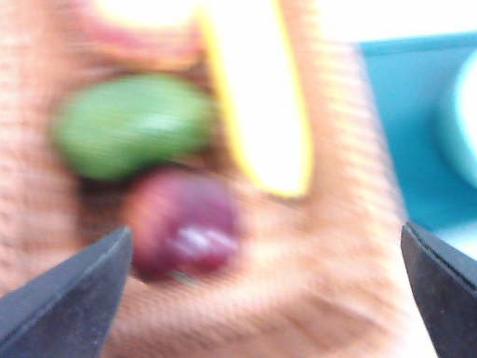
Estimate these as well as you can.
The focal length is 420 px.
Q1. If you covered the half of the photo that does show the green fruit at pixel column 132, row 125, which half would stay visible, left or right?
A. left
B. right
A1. B

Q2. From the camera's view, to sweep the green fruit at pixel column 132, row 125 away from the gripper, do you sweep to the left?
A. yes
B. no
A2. A

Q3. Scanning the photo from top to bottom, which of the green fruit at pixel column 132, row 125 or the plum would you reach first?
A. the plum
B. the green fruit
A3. B

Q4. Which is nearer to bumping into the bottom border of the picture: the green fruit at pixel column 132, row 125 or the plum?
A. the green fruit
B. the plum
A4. B

